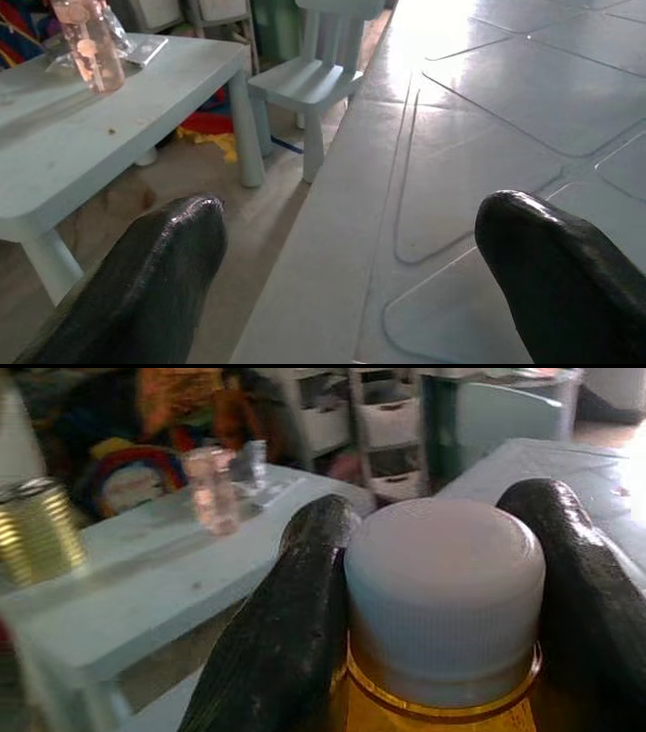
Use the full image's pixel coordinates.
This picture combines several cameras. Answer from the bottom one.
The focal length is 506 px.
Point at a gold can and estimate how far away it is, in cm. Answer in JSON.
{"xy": [42, 531], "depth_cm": 95.7}
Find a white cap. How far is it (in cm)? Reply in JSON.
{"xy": [445, 582], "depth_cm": 6.4}
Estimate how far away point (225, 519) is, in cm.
107.2
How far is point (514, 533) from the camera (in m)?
0.072
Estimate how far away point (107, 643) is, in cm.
81.2
